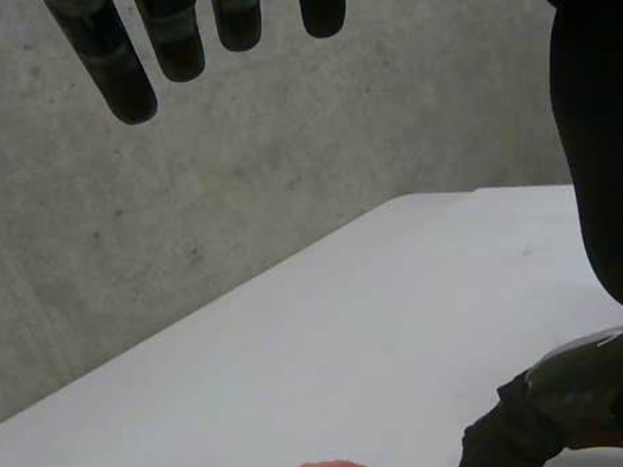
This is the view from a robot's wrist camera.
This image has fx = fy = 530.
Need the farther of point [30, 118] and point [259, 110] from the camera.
Point [259, 110].
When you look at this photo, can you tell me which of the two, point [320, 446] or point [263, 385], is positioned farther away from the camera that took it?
Point [263, 385].
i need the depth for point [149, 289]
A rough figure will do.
About 719 millimeters.
